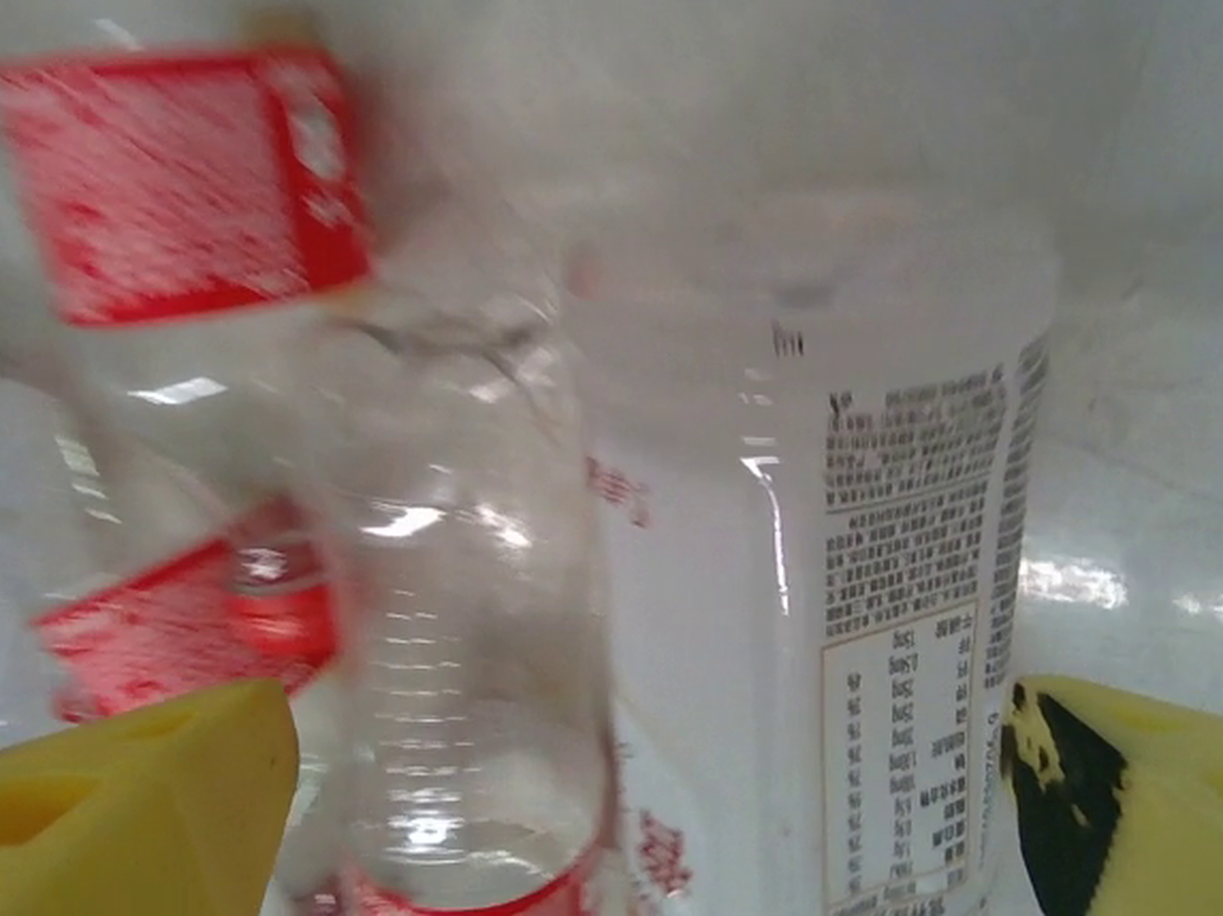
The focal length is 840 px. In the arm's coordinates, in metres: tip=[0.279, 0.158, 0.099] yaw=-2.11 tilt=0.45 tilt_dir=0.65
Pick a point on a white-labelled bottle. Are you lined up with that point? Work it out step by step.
White-labelled bottle: pixel (899, 594)
Where the gripper would land: (709, 627)
Gap right in the picture ≈ 0.023 m
Gap up in the picture ≈ 0.003 m
Picture right, in the arm's axes = (cos(yaw), sin(yaw)) = (cos(-2.11), sin(-2.11)) = (-0.513, -0.858)
Picture up, in the arm's axes = (-sin(yaw), cos(yaw)) = (0.858, -0.513)
Move = gap right × picture right + gap up × picture up = 0.023 × (-0.513, -0.858) + 0.003 × (0.858, -0.513) = (-0.009, -0.021) m
Goal = tip + move = (0.279, 0.158) + (-0.009, -0.021) = (0.270, 0.137) m
Length of the move = √((-0.009)² + (-0.021)²) = 0.023 m
Lined up (within 0.02 m)? 0.023 ≥ 0.02, so no
